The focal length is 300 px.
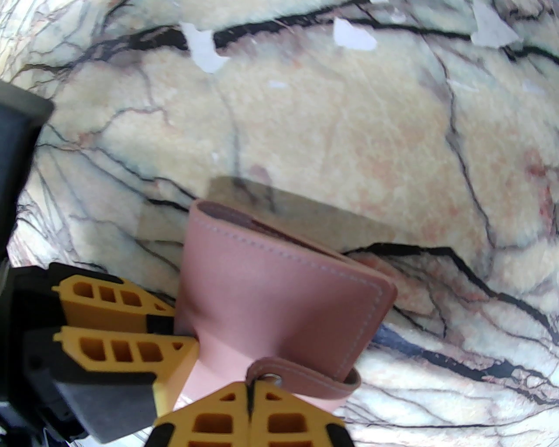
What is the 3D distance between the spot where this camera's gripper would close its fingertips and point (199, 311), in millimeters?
35

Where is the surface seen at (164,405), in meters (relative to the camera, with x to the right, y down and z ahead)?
(-0.034, 0.070, 0.094)

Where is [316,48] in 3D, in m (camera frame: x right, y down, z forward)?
(0.021, -0.059, 0.082)

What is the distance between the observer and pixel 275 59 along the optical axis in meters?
0.089

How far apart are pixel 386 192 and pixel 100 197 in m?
0.137

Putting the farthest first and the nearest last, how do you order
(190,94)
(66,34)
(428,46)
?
(66,34), (190,94), (428,46)

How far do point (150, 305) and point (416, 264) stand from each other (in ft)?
0.368

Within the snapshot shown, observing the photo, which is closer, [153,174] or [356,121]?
[356,121]

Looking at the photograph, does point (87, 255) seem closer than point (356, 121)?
No

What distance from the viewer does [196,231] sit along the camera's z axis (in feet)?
0.333

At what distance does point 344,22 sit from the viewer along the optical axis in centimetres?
7.5

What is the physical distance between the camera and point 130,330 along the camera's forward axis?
0.385ft

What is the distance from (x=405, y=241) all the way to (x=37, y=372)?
0.127 metres

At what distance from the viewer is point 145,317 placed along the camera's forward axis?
12.0 centimetres

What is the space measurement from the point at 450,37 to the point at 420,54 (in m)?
0.015

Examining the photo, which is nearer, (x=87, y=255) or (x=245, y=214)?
(x=245, y=214)

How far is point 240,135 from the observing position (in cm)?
10.2

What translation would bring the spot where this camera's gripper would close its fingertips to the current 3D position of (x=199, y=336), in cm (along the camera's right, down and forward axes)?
(-2.5, -0.2, 2.6)

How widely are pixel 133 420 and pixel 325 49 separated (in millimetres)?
153

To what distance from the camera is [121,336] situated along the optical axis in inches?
3.82

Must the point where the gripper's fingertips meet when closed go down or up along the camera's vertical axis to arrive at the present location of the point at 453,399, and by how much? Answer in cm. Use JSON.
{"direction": "down", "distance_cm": 3.1}

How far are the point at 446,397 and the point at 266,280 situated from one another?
0.341 feet

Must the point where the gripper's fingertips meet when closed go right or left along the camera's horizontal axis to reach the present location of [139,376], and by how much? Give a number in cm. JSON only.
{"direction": "left", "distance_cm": 4.1}

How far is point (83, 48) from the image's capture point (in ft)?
0.408

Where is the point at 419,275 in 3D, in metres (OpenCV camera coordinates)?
(0.057, 0.017, 0.087)

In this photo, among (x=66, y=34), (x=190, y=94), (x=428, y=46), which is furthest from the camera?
(x=66, y=34)

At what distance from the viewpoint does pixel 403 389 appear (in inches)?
3.88
